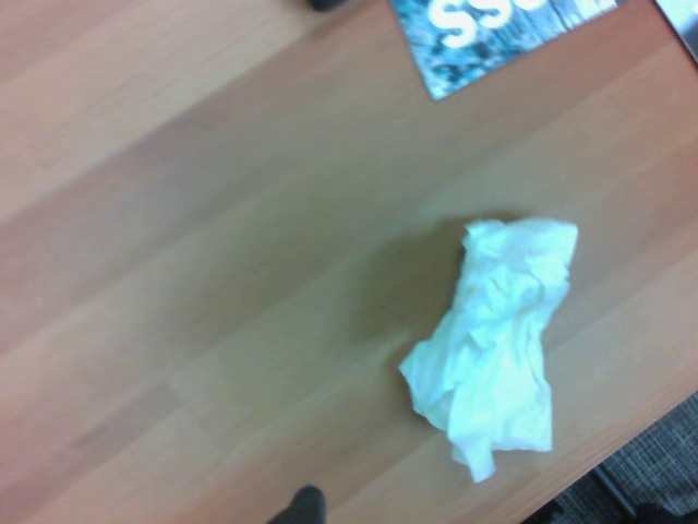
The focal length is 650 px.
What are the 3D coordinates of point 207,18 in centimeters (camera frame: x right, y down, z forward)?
(-6.7, -11.0, 29.1)

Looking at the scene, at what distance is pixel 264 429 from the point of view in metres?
0.30

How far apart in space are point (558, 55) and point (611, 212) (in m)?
0.08

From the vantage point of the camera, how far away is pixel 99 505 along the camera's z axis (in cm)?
29.0

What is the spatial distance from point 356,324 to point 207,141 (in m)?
0.11

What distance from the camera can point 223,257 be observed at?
11.62 inches

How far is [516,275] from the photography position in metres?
0.28

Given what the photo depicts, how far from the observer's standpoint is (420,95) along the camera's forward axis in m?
0.31

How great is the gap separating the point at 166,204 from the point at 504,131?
161 mm

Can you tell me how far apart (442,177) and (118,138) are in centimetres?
14.7

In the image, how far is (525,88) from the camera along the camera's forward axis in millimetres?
314

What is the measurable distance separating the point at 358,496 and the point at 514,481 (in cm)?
7.7

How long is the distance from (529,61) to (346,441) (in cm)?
19.9

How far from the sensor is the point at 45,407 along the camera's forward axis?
0.28 m

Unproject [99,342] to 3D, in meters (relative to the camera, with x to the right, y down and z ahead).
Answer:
(-0.113, 0.033, 0.288)

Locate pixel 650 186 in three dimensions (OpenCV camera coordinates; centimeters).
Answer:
(14.5, -3.9, 32.7)

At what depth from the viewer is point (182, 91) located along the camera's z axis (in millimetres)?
291

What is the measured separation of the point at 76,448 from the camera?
0.942ft
